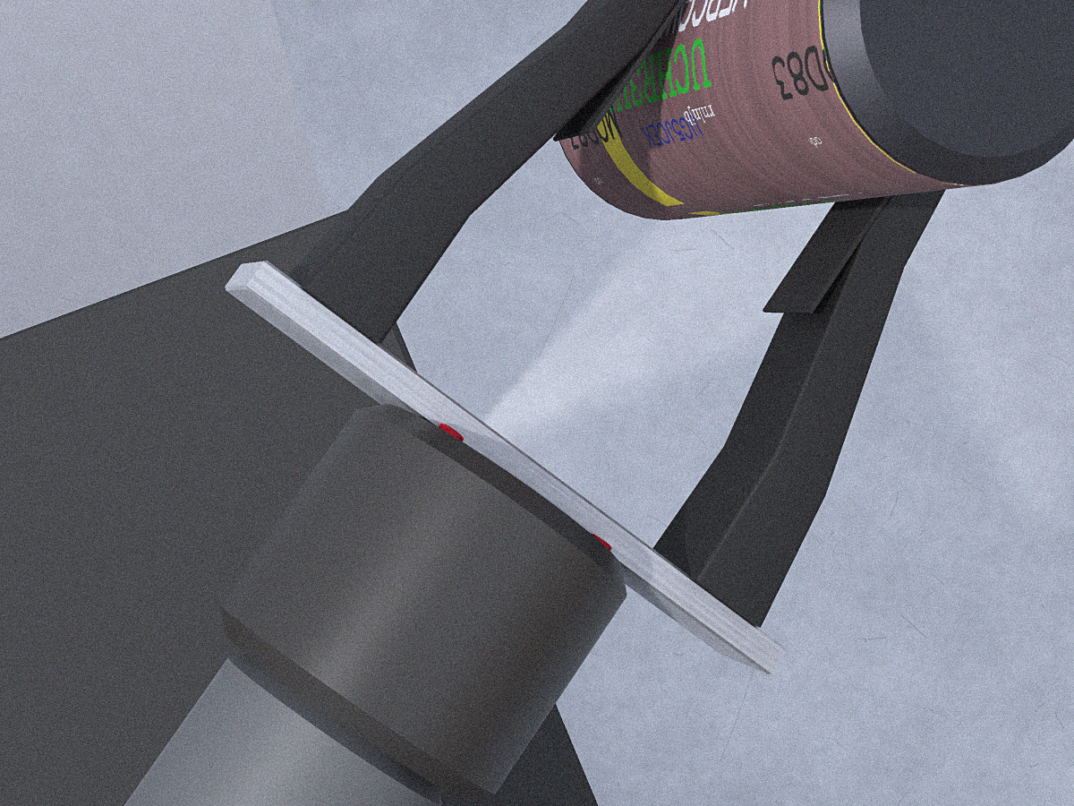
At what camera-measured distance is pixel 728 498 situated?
0.341 meters

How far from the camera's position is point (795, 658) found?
1186mm

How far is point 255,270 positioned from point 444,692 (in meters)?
0.077

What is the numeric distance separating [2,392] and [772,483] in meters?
0.246

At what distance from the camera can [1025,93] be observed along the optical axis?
286mm

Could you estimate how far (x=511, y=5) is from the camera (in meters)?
1.360

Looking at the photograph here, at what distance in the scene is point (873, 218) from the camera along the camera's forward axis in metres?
0.342

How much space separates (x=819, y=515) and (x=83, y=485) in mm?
799

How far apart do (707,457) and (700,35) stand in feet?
3.027

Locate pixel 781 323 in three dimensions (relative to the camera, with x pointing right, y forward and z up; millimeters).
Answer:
(48, 358, 15)

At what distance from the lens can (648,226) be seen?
1.296 meters

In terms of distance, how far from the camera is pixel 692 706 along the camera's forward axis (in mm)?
1176

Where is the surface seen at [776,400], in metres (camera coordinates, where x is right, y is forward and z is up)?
(0.045, 0.345, 0.000)

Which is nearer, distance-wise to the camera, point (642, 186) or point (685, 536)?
point (685, 536)

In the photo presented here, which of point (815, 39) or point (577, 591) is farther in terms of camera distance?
point (577, 591)

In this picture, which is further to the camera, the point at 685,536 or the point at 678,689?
the point at 678,689

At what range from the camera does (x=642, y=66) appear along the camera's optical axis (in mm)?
347

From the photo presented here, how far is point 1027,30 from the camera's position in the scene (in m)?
0.285

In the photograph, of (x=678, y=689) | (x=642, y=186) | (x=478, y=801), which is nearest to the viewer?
(x=642, y=186)

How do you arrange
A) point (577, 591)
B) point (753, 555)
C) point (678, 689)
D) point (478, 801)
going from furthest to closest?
point (678, 689)
point (478, 801)
point (753, 555)
point (577, 591)

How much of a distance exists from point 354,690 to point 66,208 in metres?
0.465

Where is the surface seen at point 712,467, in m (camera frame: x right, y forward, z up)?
(0.034, 0.355, -0.013)

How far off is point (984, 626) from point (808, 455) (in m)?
0.897
